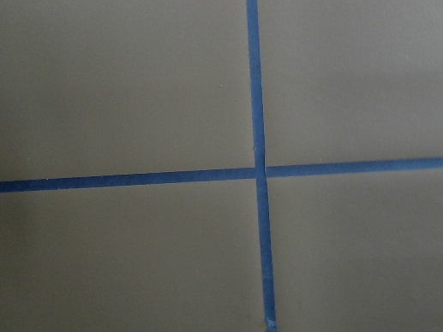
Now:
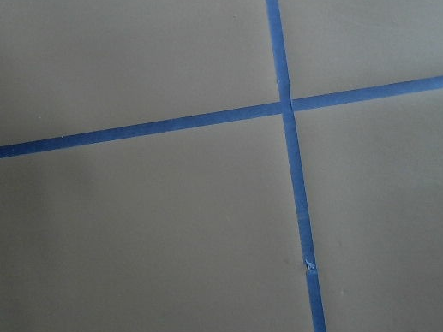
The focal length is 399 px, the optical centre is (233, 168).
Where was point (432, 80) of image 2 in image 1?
[394, 161]
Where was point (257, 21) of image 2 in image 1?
[241, 93]
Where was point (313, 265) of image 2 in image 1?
[273, 323]
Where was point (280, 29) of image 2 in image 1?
[261, 102]
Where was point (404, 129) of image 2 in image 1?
[366, 204]
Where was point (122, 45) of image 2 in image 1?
[114, 101]
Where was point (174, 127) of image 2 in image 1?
[154, 181]
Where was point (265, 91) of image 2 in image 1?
[242, 156]
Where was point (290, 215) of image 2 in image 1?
[255, 274]
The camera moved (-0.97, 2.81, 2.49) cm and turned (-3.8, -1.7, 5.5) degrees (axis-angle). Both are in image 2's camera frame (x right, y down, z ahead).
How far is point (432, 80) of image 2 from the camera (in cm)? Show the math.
Same point in image 1: (394, 161)
Lens distortion: small
Without the rotation = (394, 161) rotated by (3.8, 1.7, -5.5) degrees = (406, 118)
Parallax in y = 118 - 80 = 38 px
Pixels from centre = 118 - 168 = -50 px
Depth = (focal length * move down - pixels from centre * move ahead) / parallax = (399 * 2.81 - (-50) * 2.49) / 38 = (1121.19 - (-124.5)) / 38 = 1245.69 / 38 = 32.8 cm
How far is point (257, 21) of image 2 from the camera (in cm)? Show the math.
Same point in image 1: (241, 93)
Lens distortion: small
Without the rotation = (241, 93) rotated by (3.8, 1.7, -5.5) degrees = (244, 64)
Parallax in y = 64 - 21 = 43 px
Pixels from centre = 64 - 168 = -104 px
Depth = (focal length * move down - pixels from centre * move ahead) / parallax = (399 * 2.81 - (-104) * 2.49) / 43 = (1121.19 - (-258.96)) / 43 = 1380.15 / 43 = 32.1 cm
